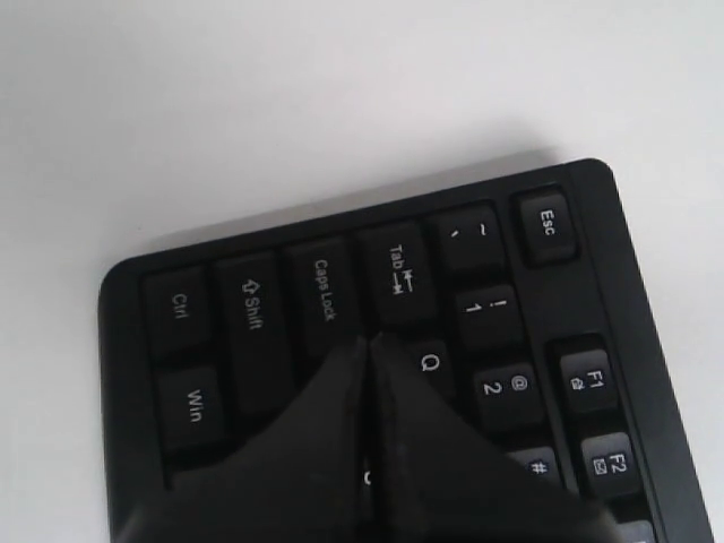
Does the keyboard at (506, 283) lie left or right of the jaws?
right
Say the depth of the keyboard at (506, 283). Measure in cm. Just the number.
13.8
Homework: given the wrist camera view, must the robot's hand move up or down to point directly at the keyboard at (506, 283)?
up
